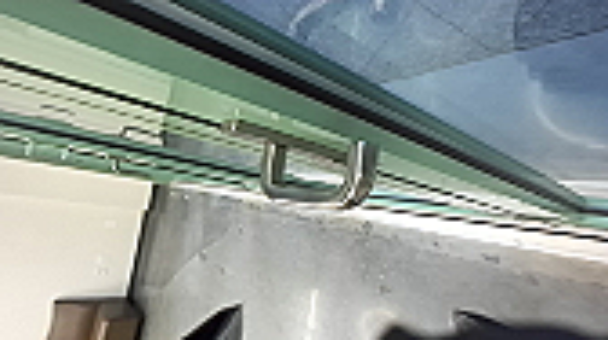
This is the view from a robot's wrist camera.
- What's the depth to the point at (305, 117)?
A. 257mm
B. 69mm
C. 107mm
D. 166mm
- A. 257mm
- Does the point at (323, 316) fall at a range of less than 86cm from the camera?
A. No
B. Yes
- A. No
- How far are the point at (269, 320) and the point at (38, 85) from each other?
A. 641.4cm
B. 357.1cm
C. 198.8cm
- C. 198.8cm
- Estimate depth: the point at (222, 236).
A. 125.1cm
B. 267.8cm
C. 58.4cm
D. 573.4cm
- B. 267.8cm
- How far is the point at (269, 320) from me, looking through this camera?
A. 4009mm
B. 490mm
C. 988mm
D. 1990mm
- D. 1990mm
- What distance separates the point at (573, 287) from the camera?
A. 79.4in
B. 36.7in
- B. 36.7in
